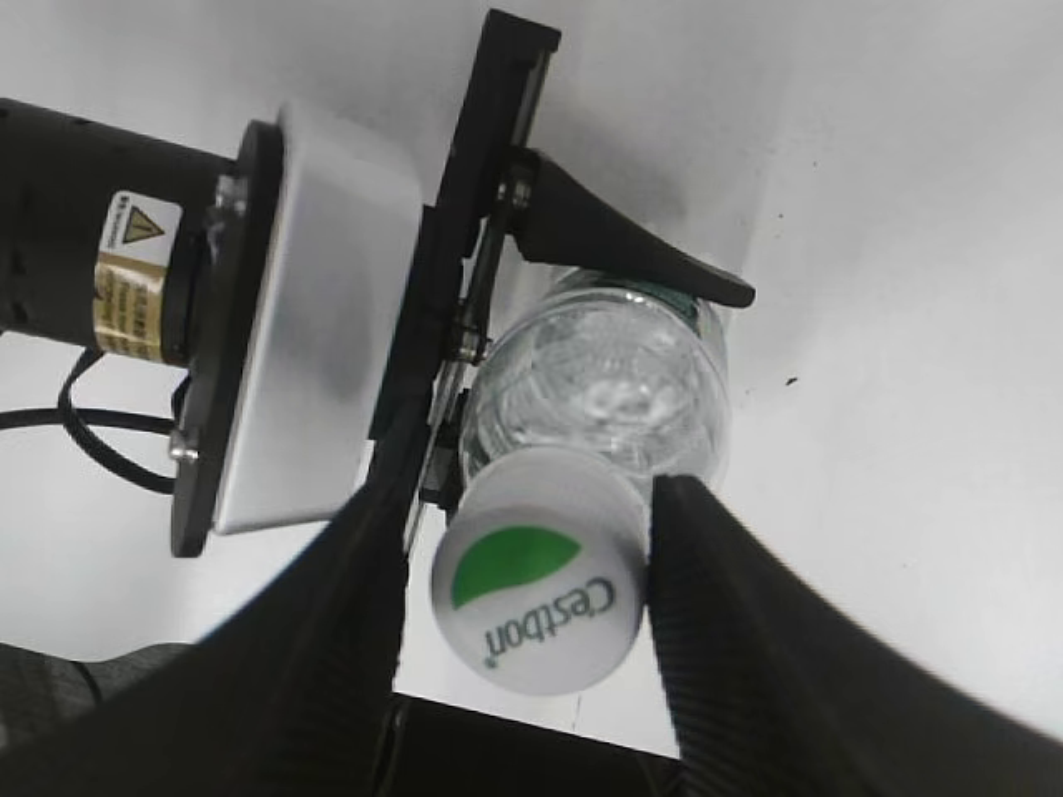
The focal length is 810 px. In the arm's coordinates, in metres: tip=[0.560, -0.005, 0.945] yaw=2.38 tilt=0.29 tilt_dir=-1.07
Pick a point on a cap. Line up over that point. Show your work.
Cap: at (535, 595)
Spot straight below the gripper: (528, 538)
Error right in the image ~ 0.005 m
Error up in the image ~ -0.001 m
Image right, in the arm's axes = (cos(yaw), sin(yaw)) = (cos(2.38), sin(2.38)) = (-0.724, 0.690)
Image up, in the arm's axes = (-sin(yaw), cos(yaw)) = (-0.690, -0.724)
Move = error right * image right + error up * image up = 0.005 * (-0.724, 0.690) + (-0.001) * (-0.690, -0.724) = (-0.003, 0.004) m
Goal = tip + move = (0.560, -0.005) + (-0.003, 0.004) = (0.557, -0.001) m
Length of the move = sqrt((-0.003)**2 + 0.004**2) = 0.005 m
Lined up before the move (within 0.02 m)? 0.005 < 0.02, so yes
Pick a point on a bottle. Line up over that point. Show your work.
Bottle: at (615, 374)
Spot straight below the gripper: (528, 538)
Error right in the image ~ 0.004 m
Error up in the image ~ 0.007 m
Image right, in the arm's axes = (cos(yaw), sin(yaw)) = (cos(2.38), sin(2.38)) = (-0.724, 0.690)
Image up, in the arm's axes = (-sin(yaw), cos(yaw)) = (-0.690, -0.724)
Move = error right * image right + error up * image up = 0.004 * (-0.724, 0.690) + 0.007 * (-0.690, -0.724) = (-0.008, -0.002) m
Goal = tip + move = (0.560, -0.005) + (-0.008, -0.002) = (0.552, -0.007) m
Length of the move = sqrt((-0.008)**2 + (-0.002)**2) = 0.008 m
Lined up before the move (within 0.02 m)? 0.008 < 0.02, so yes
